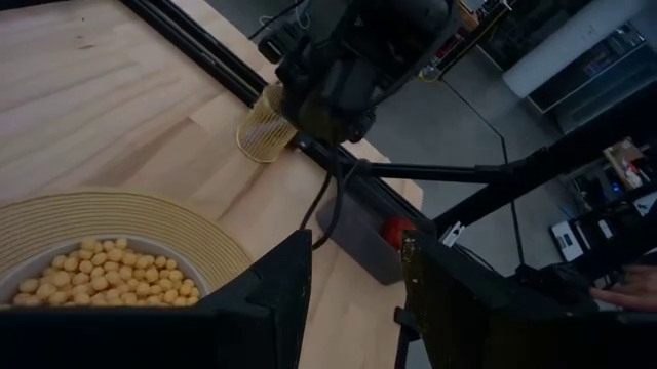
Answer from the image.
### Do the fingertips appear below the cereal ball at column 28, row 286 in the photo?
no

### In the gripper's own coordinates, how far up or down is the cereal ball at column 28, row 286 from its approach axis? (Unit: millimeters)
down: 105 mm

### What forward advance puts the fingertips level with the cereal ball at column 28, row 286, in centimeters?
11.8 cm

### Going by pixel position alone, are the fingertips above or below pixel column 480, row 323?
above

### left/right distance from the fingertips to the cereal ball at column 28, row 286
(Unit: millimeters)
left: 247 mm

